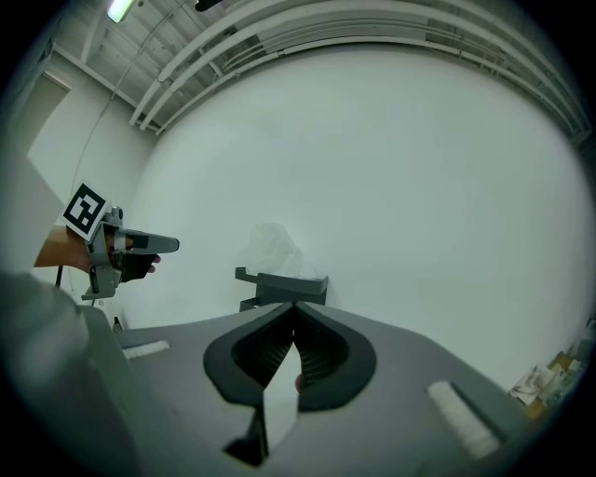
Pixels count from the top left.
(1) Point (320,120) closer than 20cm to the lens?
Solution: no
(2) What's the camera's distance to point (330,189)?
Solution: 33.4cm
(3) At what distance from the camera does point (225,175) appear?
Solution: 45.9cm
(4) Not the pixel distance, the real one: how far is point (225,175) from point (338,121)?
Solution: 42.3cm
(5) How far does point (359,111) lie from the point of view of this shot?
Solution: 34.3cm
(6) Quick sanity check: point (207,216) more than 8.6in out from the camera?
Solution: yes
